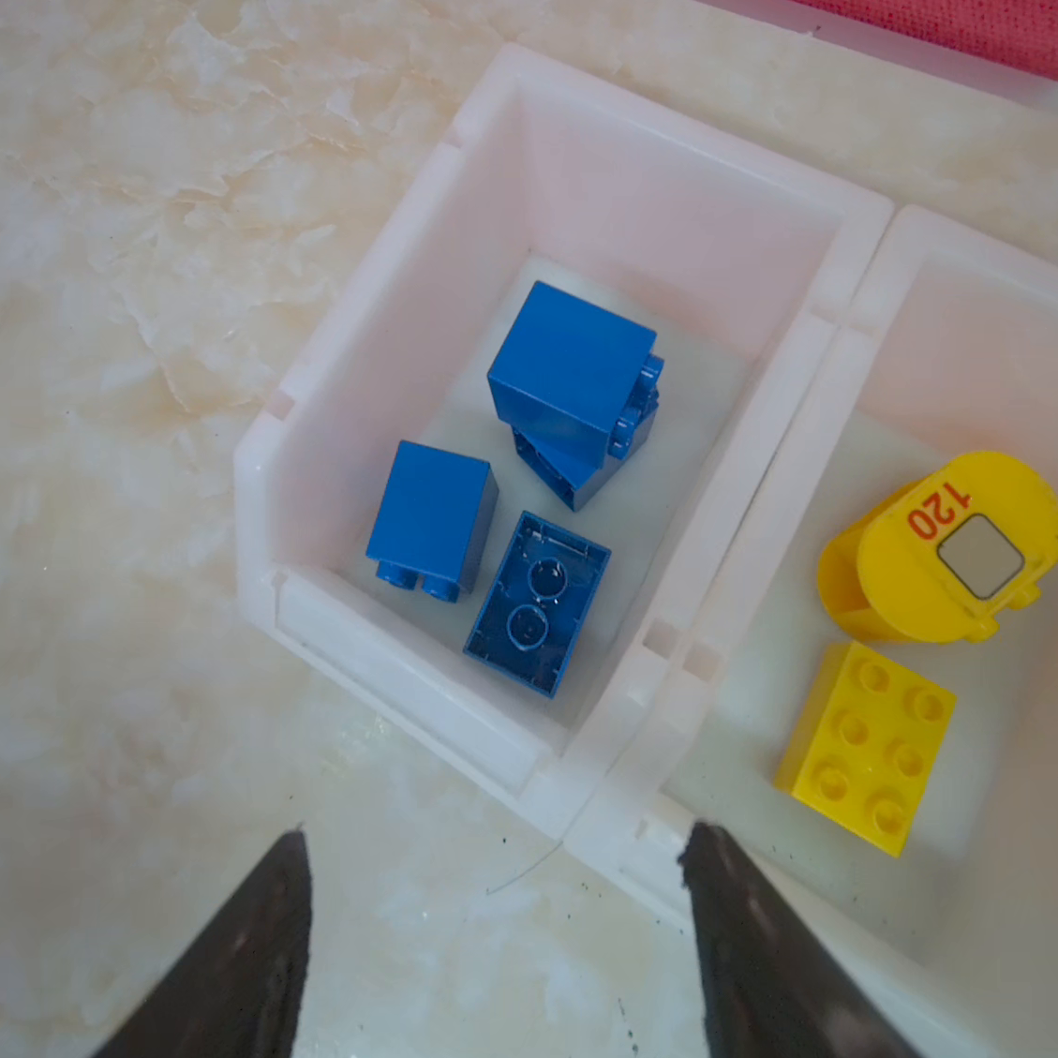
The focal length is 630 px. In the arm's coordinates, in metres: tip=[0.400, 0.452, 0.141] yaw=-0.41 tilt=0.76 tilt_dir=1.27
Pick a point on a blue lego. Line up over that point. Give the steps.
Blue lego: at (536, 606)
Where the gripper would land: (521, 792)
Offset right in the image ≈ 0.004 m
Offset up in the image ≈ 0.050 m
Image right, in the arm's axes = (cos(yaw), sin(yaw)) = (cos(-0.41), sin(-0.41)) = (0.917, -0.399)
Image up, in the arm's axes = (-sin(yaw), cos(yaw)) = (0.399, 0.917)
Move = offset right * image right + offset up * image up = 0.004 * (0.917, -0.399) + 0.050 * (0.399, 0.917) = (0.024, 0.044) m
Target = tip + move = (0.400, 0.452) + (0.024, 0.044) = (0.424, 0.496) m
Length of the move = sqrt(0.024^2 + 0.044^2) = 0.050 m
Lined up already (within 0.02 m)? 0.050 >= 0.02, so no
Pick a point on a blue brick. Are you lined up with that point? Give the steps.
Blue brick: at (574, 372)
Where the gripper would land: (521, 792)
Offset right in the image ≈ 0.019 m
Offset up in the image ≈ 0.105 m
Image right, in the arm's axes = (cos(yaw), sin(yaw)) = (cos(-0.41), sin(-0.41)) = (0.917, -0.399)
Image up, in the arm's axes = (-sin(yaw), cos(yaw)) = (0.399, 0.917)
Move = offset right * image right + offset up * image up = 0.019 * (0.917, -0.399) + 0.105 * (0.399, 0.917) = (0.059, 0.089) m
Target = tip + move = (0.400, 0.452) + (0.059, 0.089) = (0.459, 0.541) m
Length of the move = sqrt(0.059^2 + 0.089^2) = 0.107 m
Lined up (within 0.02 m)? 0.107 >= 0.02, so no
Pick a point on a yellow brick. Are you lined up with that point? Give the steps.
Yellow brick: at (874, 720)
Where the gripper would land: (521, 792)
Offset right in the image ≈ 0.104 m
Offset up in the image ≈ 0.017 m
Image right, in the arm's axes = (cos(yaw), sin(yaw)) = (cos(-0.41), sin(-0.41)) = (0.917, -0.399)
Image up, in the arm's axes = (-sin(yaw), cos(yaw)) = (0.399, 0.917)
Move = offset right * image right + offset up * image up = 0.104 * (0.917, -0.399) + 0.017 * (0.399, 0.917) = (0.102, -0.026) m
Target = tip + move = (0.400, 0.452) + (0.102, -0.026) = (0.502, 0.426) m
Length of the move = sqrt(0.102^2 + (-0.026)^2) = 0.105 m
Lined up (within 0.02 m)? 0.105 >= 0.02, so no
